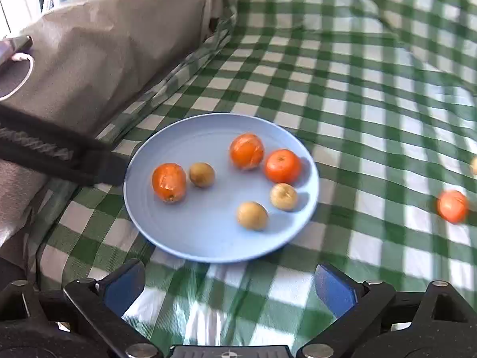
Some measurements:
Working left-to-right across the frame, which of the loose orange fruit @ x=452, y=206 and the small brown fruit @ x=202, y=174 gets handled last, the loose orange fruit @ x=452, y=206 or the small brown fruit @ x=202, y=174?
the loose orange fruit
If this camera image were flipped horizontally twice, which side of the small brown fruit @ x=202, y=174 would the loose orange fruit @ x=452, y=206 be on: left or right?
right
